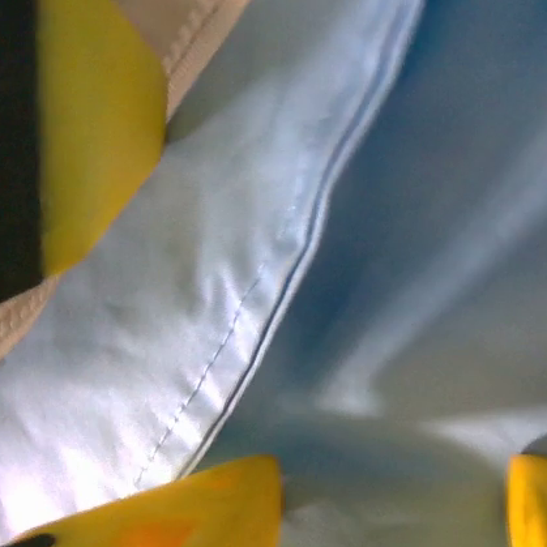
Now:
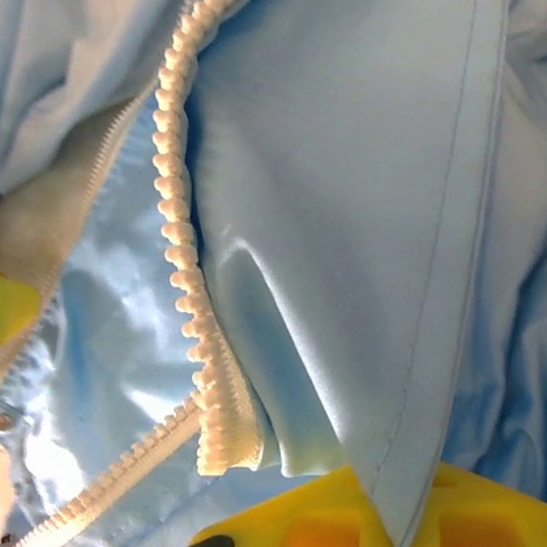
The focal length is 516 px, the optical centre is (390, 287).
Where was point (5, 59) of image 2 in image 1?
out of view
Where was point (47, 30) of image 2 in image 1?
out of view
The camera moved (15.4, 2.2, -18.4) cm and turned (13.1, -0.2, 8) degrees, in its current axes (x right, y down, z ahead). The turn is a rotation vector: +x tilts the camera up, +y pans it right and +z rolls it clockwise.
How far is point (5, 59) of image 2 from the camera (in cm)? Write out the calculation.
In image 1: out of view, so can't triangulate
Estimated depth ~ 31.8 cm
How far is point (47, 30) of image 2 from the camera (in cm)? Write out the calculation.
In image 1: out of view, so can't triangulate
Estimated depth ~ 31.3 cm
